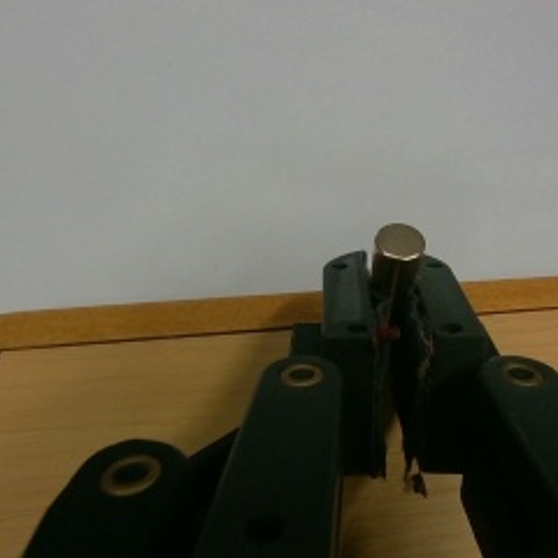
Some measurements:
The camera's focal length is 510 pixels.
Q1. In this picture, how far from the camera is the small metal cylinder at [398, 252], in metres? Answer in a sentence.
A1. The photo places the small metal cylinder at [398, 252] at a depth of 0.083 meters.

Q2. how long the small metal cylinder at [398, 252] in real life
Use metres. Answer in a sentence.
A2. The estimate for the length of the small metal cylinder at [398, 252] is 0.012 meters.

